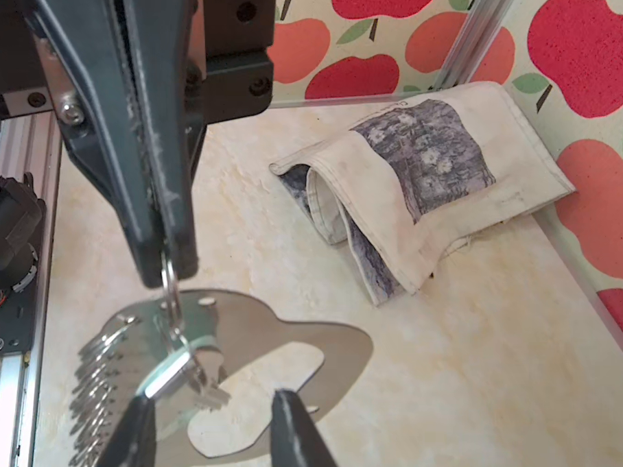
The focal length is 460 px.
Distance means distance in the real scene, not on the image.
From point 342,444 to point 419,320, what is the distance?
180mm

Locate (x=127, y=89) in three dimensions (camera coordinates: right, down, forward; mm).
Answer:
(-33, -24, 75)

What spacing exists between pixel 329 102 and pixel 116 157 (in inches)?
32.79

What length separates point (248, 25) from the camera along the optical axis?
13.1 cm

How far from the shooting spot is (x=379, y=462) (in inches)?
21.68

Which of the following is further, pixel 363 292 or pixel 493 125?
pixel 493 125

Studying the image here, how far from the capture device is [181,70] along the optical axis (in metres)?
0.080

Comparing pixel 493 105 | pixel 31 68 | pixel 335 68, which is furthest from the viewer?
pixel 335 68

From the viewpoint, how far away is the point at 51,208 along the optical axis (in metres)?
0.590

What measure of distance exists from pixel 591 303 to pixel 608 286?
0.120 feet

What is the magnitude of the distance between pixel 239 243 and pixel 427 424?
29.0 centimetres

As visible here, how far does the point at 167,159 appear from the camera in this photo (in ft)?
0.243

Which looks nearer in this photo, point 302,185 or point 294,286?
point 294,286

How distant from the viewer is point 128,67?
7.7 cm

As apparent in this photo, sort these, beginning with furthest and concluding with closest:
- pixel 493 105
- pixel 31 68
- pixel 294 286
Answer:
pixel 493 105 > pixel 294 286 > pixel 31 68

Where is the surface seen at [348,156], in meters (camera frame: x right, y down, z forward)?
(0.045, -0.099, 0.634)

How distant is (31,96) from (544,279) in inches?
28.92

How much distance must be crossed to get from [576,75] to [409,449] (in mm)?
523

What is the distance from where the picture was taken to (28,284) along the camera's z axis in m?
0.523

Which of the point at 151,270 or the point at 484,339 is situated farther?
the point at 484,339

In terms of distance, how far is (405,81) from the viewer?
0.923 metres

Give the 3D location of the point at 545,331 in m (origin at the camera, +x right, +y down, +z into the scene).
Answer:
(0.283, 0.107, 0.689)

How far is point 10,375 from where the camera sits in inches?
18.89
